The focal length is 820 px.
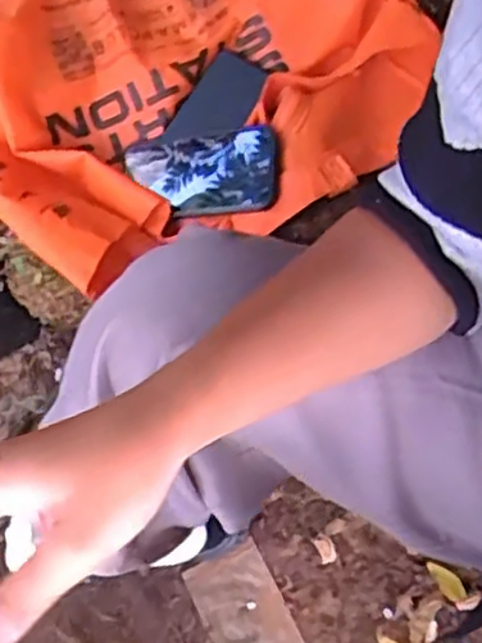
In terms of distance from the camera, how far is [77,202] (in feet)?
2.299

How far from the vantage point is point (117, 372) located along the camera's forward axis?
1.422 feet

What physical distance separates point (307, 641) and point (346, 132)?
0.456 metres

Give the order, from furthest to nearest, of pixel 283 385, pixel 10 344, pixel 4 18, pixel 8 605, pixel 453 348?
1. pixel 10 344
2. pixel 4 18
3. pixel 453 348
4. pixel 283 385
5. pixel 8 605

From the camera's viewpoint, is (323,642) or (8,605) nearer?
(8,605)

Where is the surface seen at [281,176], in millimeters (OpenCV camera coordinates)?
(34, -125, 709)

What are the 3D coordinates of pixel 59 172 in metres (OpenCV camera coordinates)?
(-0.164, -0.134, 0.721)

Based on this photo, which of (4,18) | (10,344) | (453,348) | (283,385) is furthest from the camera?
(10,344)

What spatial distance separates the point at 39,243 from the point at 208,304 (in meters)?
0.279

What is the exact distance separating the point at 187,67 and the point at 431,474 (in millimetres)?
440

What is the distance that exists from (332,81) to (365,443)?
1.225 ft

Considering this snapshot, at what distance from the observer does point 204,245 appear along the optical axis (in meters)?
0.433

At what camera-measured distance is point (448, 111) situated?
1.091 feet

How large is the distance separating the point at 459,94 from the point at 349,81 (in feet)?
1.304

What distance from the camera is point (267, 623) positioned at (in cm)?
77.1

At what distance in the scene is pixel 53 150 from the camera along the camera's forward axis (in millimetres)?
723

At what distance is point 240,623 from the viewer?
776 mm

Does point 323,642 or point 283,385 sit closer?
point 283,385

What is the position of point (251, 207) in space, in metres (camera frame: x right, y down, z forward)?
(0.009, -0.099, 0.712)

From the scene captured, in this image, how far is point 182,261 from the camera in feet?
1.409

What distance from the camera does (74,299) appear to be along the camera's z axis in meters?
0.742

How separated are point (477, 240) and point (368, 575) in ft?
1.529

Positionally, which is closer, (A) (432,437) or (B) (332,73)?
(A) (432,437)
